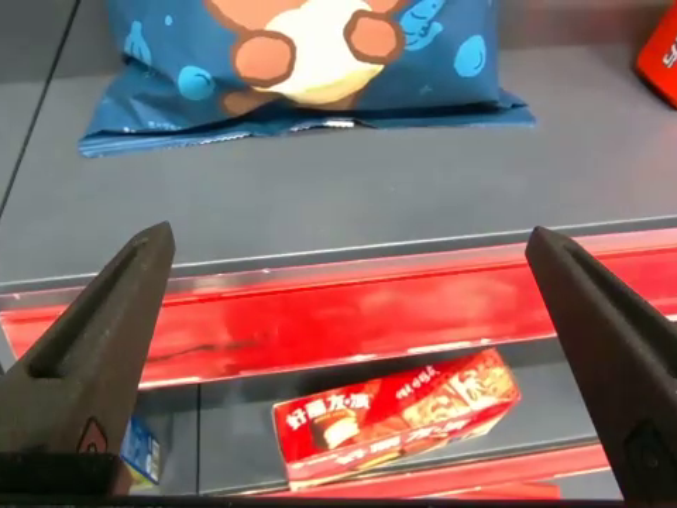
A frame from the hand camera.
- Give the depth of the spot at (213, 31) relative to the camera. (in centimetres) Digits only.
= 17.1
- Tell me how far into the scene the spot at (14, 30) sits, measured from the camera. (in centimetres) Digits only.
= 25.5
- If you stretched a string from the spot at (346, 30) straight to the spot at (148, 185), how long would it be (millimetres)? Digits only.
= 103
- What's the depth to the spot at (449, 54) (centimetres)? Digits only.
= 19.0
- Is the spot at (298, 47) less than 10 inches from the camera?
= yes
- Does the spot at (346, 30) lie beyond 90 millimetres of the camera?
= yes
